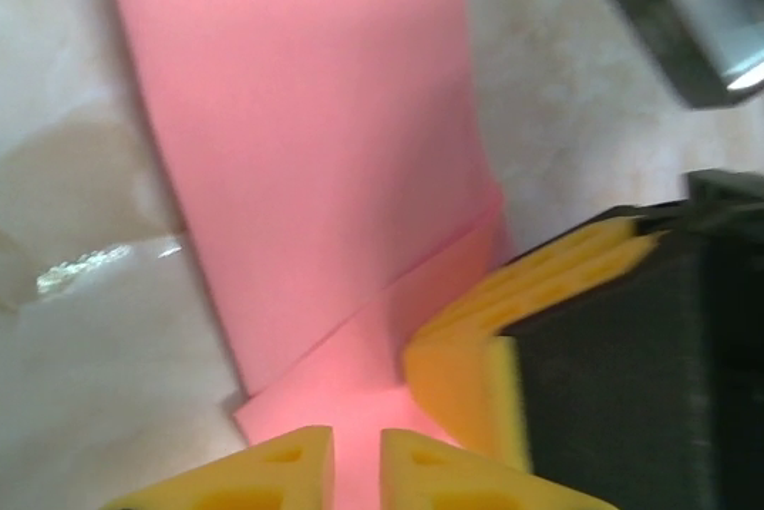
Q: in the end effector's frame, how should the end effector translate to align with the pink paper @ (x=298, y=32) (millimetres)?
left by 14 millimetres; up by 60 millimetres
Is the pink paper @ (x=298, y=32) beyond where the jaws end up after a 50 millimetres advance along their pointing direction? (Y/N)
Y
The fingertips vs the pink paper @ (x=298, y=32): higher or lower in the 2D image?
lower
